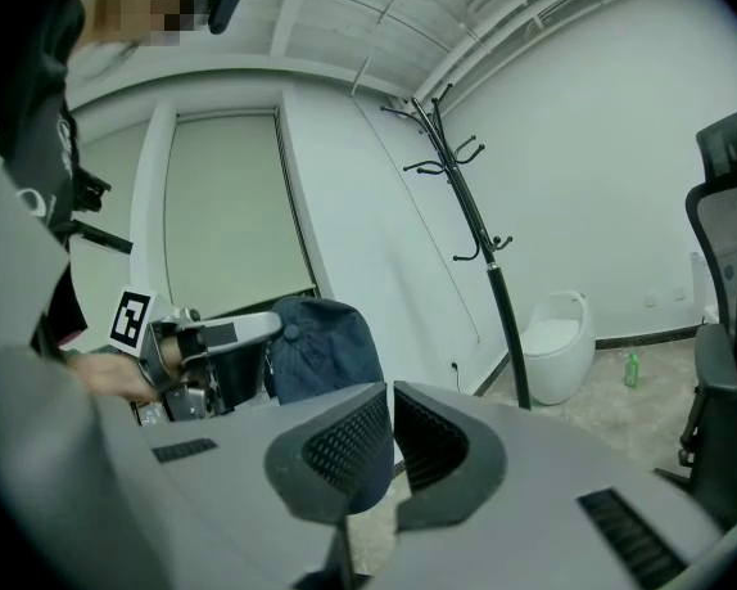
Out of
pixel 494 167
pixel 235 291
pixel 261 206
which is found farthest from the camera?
pixel 494 167

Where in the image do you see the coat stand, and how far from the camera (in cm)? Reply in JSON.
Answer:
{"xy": [473, 221], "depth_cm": 59.2}

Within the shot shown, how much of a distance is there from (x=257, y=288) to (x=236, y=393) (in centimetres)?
92.0

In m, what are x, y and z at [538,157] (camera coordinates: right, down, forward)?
(1.308, -1.077, 0.975)

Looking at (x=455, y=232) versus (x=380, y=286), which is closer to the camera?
(x=380, y=286)

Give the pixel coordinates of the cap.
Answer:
(319,334)

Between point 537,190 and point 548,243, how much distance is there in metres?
0.438

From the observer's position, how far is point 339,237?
0.989m

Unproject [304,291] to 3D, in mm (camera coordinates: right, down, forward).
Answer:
(-359, -21, 1077)

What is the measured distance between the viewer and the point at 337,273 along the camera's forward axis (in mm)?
957

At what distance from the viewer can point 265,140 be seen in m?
1.061

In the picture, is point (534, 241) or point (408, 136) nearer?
point (534, 241)

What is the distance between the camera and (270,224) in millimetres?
1032

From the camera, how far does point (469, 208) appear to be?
1.937 feet

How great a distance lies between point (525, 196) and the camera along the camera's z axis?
1.181 m

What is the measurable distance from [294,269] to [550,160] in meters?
1.993

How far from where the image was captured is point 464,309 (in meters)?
1.325

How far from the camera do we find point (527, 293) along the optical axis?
139.3 centimetres

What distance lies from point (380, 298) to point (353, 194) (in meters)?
0.633
